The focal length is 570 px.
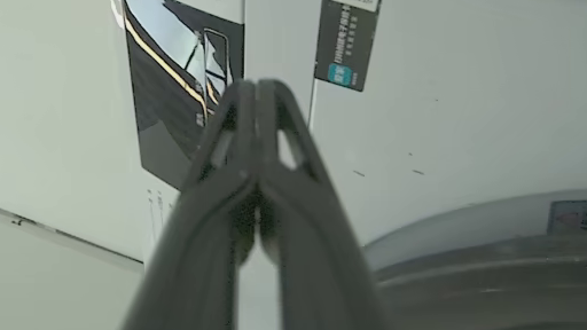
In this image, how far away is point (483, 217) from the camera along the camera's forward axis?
0.975 ft

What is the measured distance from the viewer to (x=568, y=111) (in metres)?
0.242

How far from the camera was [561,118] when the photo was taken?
245 mm

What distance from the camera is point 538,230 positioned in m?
0.293

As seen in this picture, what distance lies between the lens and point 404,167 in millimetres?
289

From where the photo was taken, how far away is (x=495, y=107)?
0.821 feet

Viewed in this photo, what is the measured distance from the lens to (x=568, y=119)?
244 millimetres

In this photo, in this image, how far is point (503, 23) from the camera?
0.224m
